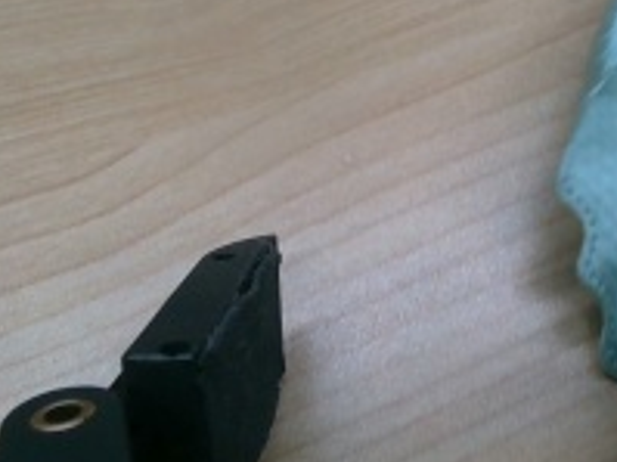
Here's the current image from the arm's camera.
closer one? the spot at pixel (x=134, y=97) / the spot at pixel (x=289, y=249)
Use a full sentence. Of the spot at pixel (x=134, y=97) and the spot at pixel (x=289, y=249), the lower depth value goes to the spot at pixel (x=289, y=249).
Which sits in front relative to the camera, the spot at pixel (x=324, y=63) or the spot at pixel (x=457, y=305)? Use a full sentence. The spot at pixel (x=324, y=63) and the spot at pixel (x=457, y=305) differ in depth, and the closer of them is the spot at pixel (x=457, y=305).
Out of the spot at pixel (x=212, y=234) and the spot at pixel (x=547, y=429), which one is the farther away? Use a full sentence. Given the spot at pixel (x=212, y=234) and the spot at pixel (x=547, y=429), the farther one from the lens is the spot at pixel (x=212, y=234).
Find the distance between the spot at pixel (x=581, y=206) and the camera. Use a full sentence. Seen from the camera, the spot at pixel (x=581, y=206) lies at a depth of 9.3 cm.
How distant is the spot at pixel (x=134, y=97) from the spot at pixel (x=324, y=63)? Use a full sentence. The real-world distance between the spot at pixel (x=324, y=63) and the spot at pixel (x=134, y=97) is approximately 3.9 cm.
